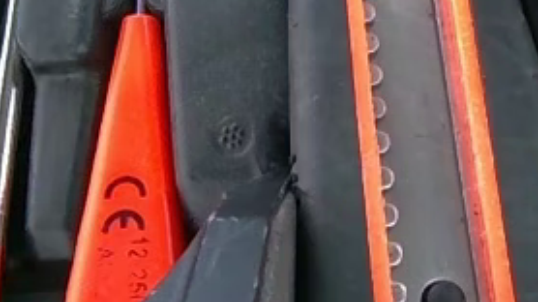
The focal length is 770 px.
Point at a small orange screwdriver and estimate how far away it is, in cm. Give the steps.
Position in the image: (130, 239)
Edge pixels: (88, 196), (181, 213)
Apparent size = sqrt((181 - 88)^2 + (213 - 196)^2) = 95 px
Physical size: about 1.3 cm
Distance = focal length * physical size / apparent size = 770 * 1.3 / 95 = 10.5 cm
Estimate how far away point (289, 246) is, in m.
0.082
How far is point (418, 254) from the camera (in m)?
0.087
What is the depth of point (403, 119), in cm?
9.3
